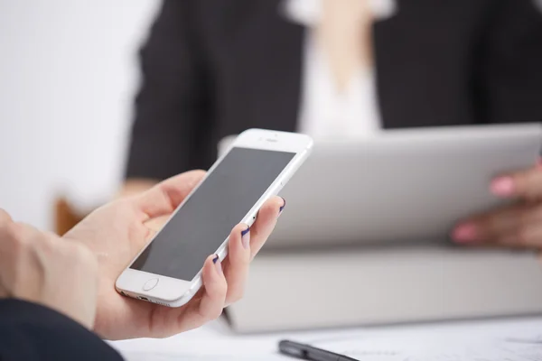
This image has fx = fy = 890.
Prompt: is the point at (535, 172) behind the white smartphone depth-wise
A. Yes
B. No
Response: A. Yes

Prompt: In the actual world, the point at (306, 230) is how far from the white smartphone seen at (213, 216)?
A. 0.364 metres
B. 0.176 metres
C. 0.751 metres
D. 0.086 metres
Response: B. 0.176 metres

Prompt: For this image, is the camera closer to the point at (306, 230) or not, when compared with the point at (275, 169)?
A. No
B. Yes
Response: A. No

